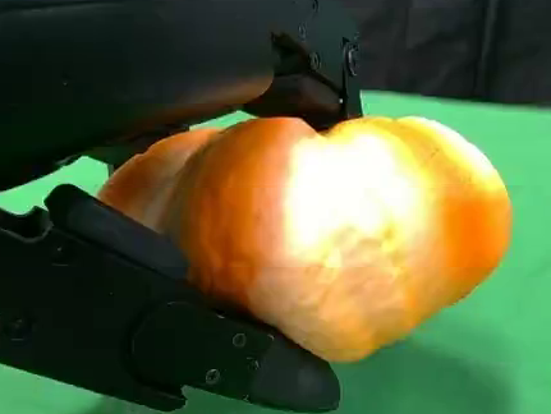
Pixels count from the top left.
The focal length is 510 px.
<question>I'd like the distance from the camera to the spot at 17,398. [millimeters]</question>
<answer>Maybe 164 mm.</answer>
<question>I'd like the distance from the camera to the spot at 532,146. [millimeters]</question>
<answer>Maybe 352 mm.</answer>
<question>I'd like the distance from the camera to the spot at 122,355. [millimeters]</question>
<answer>Maybe 84 mm.</answer>
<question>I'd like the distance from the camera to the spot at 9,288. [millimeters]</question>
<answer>Maybe 75 mm.</answer>
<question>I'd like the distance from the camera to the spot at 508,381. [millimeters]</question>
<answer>Maybe 157 mm.</answer>
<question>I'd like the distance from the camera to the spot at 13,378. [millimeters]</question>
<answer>Maybe 173 mm.</answer>
